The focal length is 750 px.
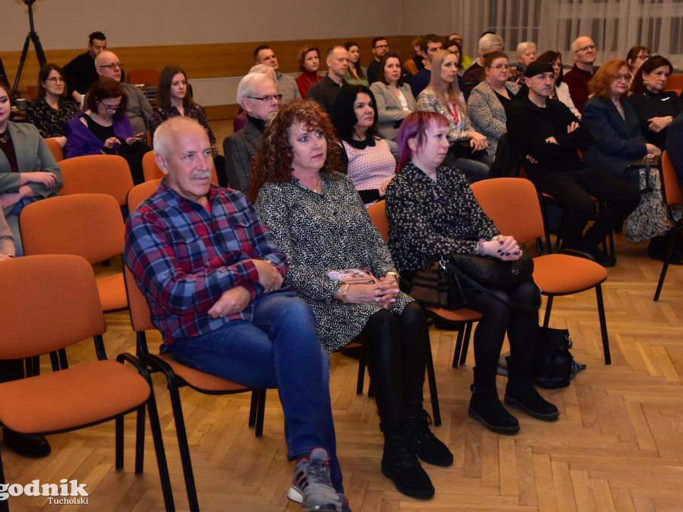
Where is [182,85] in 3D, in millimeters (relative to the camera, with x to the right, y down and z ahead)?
(-1105, -1189, 5236)

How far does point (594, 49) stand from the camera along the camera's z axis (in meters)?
6.41

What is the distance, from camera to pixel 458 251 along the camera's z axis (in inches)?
109

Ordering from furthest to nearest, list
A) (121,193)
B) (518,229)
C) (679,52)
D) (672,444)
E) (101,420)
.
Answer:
(679,52) > (121,193) > (518,229) > (672,444) > (101,420)

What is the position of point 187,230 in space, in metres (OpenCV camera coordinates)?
(-0.48, -0.08, 2.37)

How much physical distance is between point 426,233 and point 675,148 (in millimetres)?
2001

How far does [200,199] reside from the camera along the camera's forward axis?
8.05ft

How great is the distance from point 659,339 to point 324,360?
6.62ft

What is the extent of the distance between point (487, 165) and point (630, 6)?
165 inches

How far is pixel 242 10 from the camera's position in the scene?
1095 cm

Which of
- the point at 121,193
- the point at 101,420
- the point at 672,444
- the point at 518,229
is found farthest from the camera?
the point at 121,193

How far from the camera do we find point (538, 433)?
2.78 m

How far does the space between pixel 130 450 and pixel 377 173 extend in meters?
1.93

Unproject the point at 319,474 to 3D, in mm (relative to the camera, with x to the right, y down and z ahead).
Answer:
(-62, 628, 2162)

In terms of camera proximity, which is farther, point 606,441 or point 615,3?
point 615,3

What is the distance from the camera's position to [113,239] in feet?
10.4

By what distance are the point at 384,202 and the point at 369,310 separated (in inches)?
26.2

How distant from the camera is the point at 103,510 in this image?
2357 millimetres

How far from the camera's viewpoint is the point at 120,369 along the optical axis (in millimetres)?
2305

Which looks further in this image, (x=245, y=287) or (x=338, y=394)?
(x=338, y=394)

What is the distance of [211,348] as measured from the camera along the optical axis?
229 cm

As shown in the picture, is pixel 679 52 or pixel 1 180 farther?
pixel 679 52

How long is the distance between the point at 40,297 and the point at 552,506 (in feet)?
5.61
